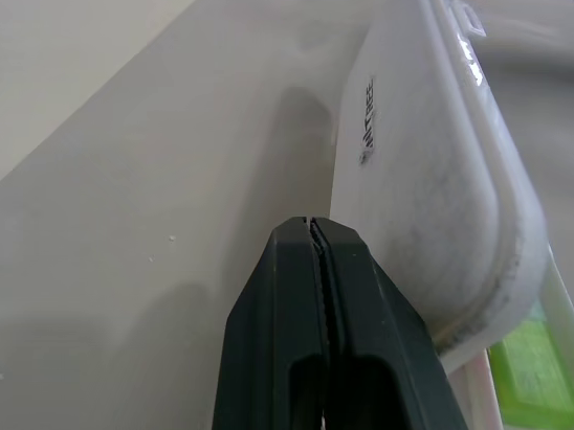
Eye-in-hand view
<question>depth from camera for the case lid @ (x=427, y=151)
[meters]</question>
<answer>Roughly 0.096m.</answer>
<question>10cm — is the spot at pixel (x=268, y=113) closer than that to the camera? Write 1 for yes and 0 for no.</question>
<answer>0</answer>
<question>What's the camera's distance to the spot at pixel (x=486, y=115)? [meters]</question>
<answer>Roughly 0.088m.</answer>
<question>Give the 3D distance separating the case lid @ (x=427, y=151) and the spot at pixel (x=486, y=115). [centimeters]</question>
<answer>Roughly 1.4cm.</answer>
